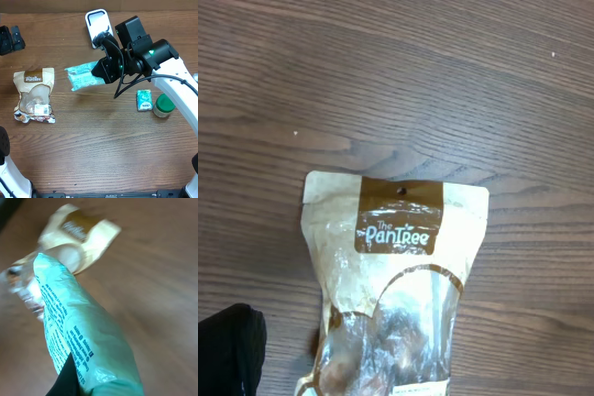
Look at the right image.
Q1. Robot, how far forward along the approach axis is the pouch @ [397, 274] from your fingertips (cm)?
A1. 16.3

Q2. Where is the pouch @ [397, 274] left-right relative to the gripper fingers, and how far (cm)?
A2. left by 2.7

